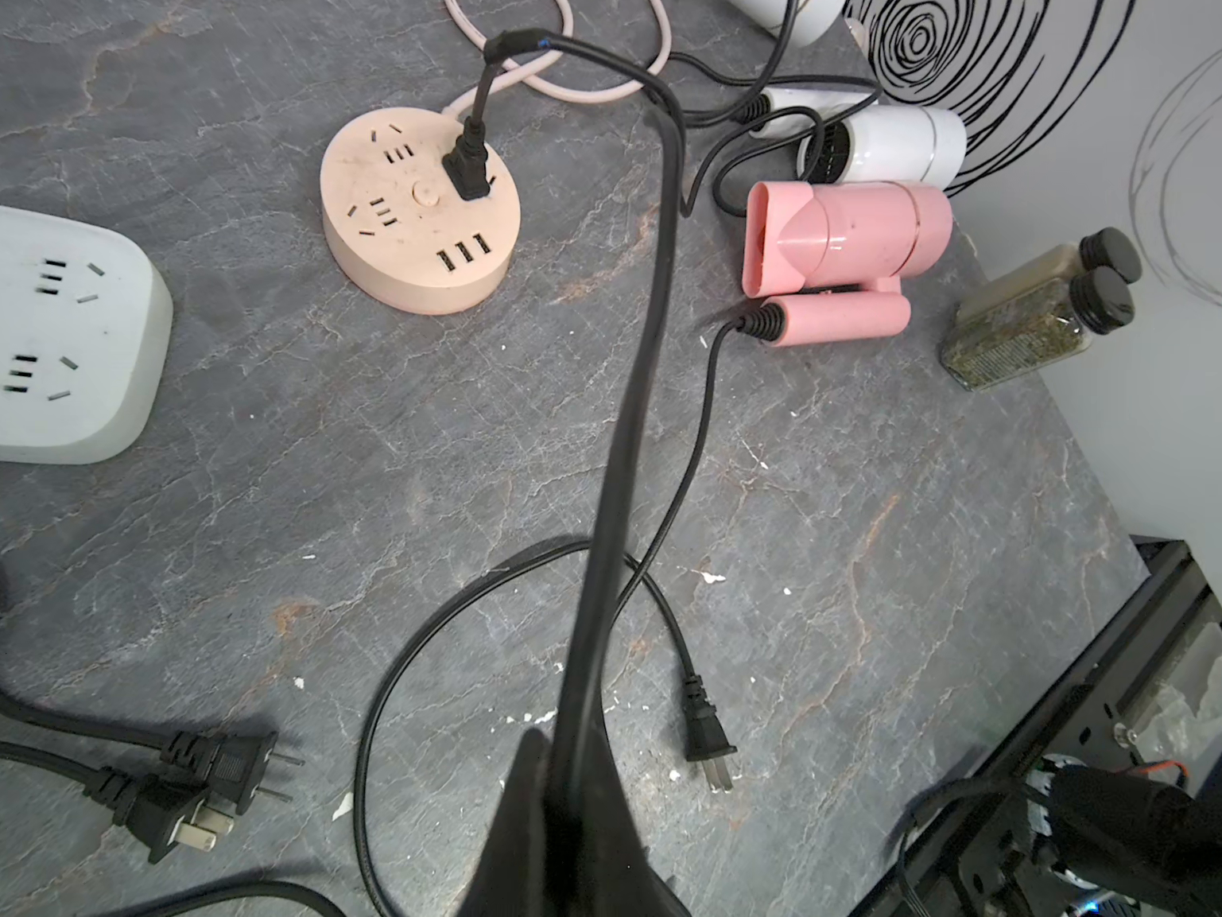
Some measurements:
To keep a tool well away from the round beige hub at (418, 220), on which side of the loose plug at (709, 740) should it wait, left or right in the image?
right
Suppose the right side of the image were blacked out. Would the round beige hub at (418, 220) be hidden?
no
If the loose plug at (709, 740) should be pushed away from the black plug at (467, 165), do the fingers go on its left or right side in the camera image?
left
